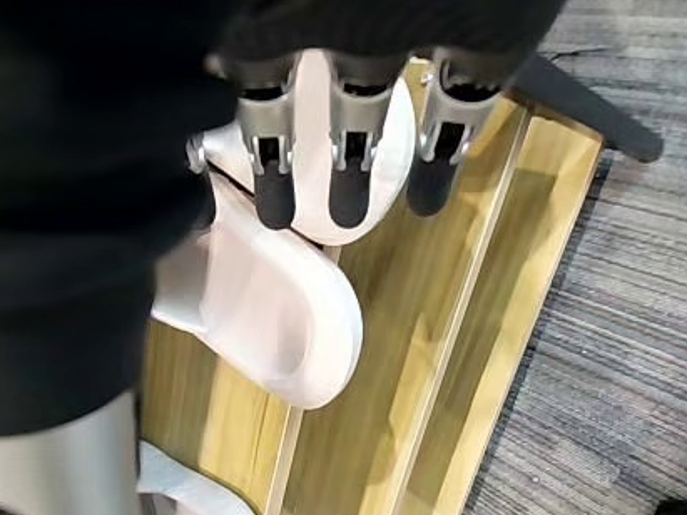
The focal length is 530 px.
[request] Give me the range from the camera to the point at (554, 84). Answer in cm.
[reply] 35.9 centimetres
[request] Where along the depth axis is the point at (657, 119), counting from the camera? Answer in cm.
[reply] 59.5 centimetres
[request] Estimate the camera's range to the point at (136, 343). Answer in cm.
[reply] 5.8 centimetres
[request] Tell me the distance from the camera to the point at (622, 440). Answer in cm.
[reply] 60.3 centimetres
